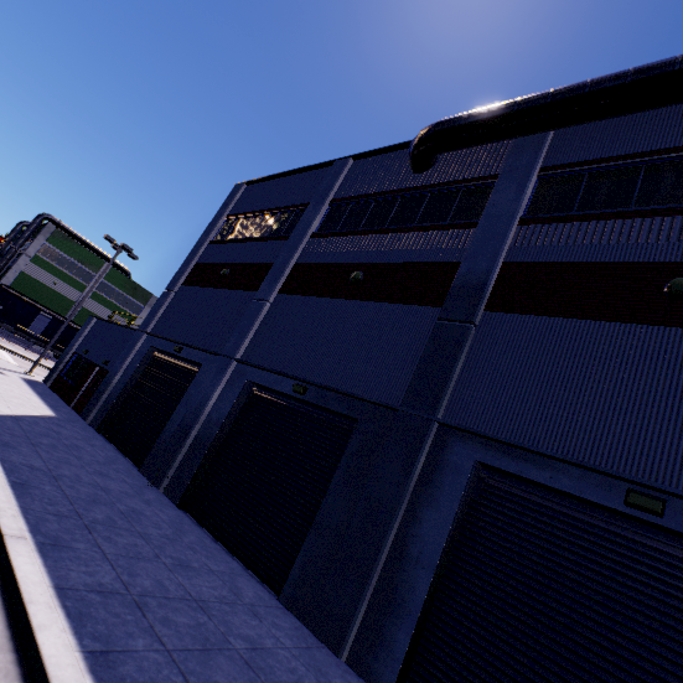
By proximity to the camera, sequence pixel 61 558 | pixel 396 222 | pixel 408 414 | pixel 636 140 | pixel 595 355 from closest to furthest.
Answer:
1. pixel 61 558
2. pixel 595 355
3. pixel 408 414
4. pixel 636 140
5. pixel 396 222

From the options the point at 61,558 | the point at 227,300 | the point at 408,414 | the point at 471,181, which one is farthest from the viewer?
the point at 227,300

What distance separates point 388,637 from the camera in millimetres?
7273

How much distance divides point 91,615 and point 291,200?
55.6 ft

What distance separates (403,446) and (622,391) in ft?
13.9

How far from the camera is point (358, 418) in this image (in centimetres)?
1013

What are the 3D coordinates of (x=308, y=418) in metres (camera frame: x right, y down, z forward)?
(-0.99, 2.23, 11.49)

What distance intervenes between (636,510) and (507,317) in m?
4.43

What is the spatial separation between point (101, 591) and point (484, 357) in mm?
8254

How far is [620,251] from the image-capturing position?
879 cm

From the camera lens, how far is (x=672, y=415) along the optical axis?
6830mm

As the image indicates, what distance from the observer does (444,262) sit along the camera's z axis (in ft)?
37.2

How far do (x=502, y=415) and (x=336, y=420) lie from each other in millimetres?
4406

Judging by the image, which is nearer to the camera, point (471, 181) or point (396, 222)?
point (471, 181)

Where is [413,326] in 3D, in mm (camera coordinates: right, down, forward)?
(1911, -402, 10738)

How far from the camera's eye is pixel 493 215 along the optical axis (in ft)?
36.0

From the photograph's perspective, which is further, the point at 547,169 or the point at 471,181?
the point at 471,181

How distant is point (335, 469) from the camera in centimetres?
1013

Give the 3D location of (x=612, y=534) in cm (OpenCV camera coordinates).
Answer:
(445, 318, 669)

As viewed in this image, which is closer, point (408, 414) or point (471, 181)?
point (408, 414)

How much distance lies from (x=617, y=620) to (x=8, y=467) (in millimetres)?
11482

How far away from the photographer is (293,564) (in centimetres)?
900

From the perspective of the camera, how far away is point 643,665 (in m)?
5.78
